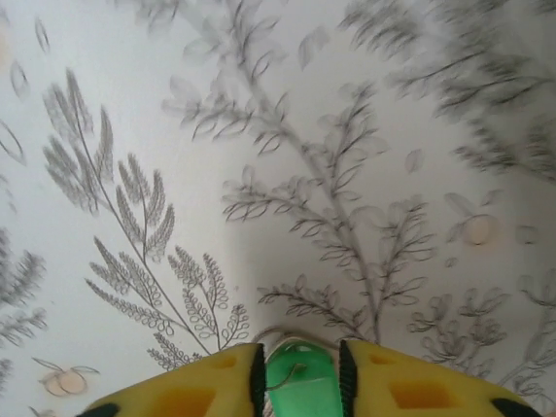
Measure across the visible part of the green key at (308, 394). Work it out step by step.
Real size ≈ 2.2 cm
Endpoints: (271, 400), (339, 390)
Apparent size = √((339 − 271)² + (400 − 390)²) = 69 px
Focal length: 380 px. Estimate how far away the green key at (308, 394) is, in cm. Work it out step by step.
Distance from the camera = focal length × real size / apparent size = 380 × 2.2 / 69 = 12.1 cm
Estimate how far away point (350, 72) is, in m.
0.09
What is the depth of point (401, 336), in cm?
11.6
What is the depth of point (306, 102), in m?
0.09
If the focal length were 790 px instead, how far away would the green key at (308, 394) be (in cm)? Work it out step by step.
Distance from the camera = focal length × real size / apparent size = 790 × 2.2 / 69 = 25.2 cm
